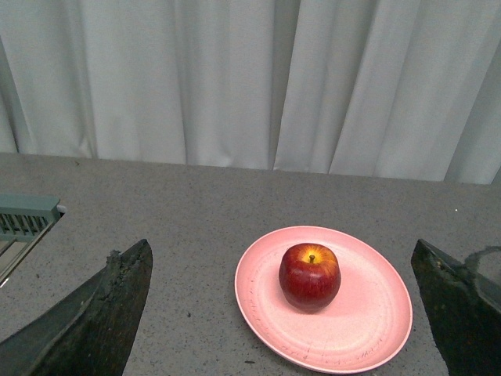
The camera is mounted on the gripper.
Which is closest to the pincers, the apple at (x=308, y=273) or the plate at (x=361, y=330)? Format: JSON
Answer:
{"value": "apple"}
